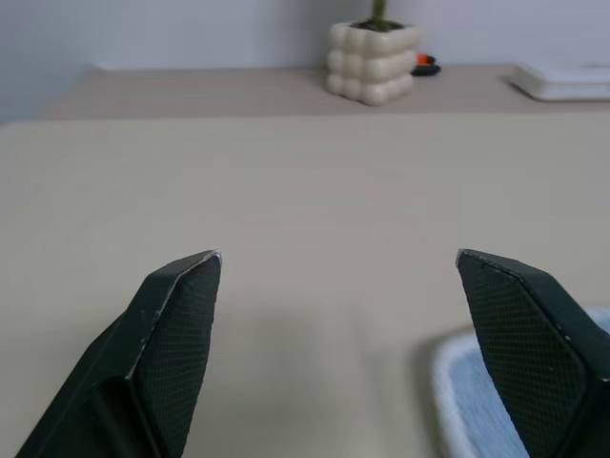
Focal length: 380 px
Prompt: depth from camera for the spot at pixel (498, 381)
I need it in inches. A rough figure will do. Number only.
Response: 3

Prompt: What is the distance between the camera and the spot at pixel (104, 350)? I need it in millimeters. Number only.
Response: 61

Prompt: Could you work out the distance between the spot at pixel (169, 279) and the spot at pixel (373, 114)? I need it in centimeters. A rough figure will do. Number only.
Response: 40

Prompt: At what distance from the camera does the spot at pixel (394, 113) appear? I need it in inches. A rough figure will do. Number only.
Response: 17

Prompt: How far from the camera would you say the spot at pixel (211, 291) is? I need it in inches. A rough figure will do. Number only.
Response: 4

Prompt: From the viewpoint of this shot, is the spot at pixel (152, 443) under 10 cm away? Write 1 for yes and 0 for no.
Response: 1

